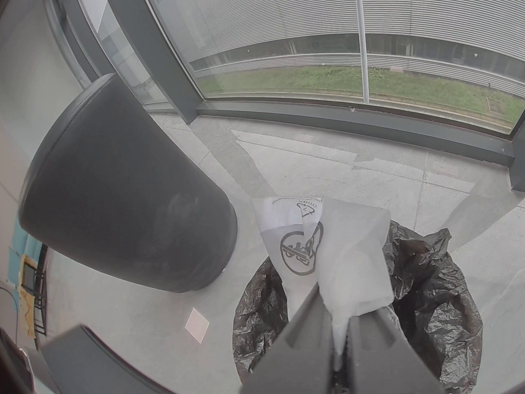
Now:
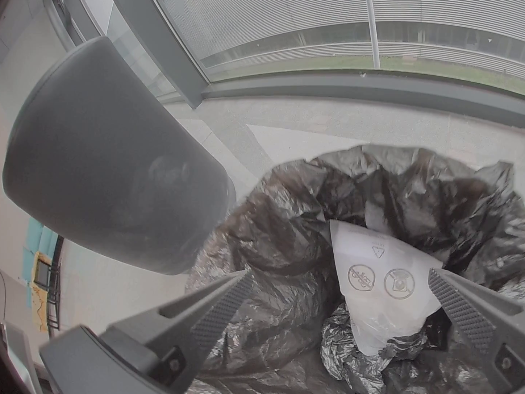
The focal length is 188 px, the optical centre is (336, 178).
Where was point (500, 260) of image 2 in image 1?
[434, 291]
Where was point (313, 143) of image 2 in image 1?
[307, 172]
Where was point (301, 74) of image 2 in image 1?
[295, 103]
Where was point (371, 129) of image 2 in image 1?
[359, 163]
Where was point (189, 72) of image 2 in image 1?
[184, 88]
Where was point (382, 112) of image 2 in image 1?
[369, 146]
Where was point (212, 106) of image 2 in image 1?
[208, 124]
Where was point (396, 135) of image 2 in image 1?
[379, 169]
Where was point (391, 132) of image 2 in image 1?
[375, 166]
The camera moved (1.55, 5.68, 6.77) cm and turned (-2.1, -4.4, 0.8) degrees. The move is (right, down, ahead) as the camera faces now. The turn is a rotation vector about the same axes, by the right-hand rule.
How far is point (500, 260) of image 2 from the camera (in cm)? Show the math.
Same point in image 1: (434, 291)
Lens distortion: too large to triangulate
Estimated depth ≈ 7.8 cm
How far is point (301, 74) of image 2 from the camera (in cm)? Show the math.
Same point in image 1: (295, 103)
Lens distortion: too large to triangulate
Estimated depth ≈ 60.8 cm
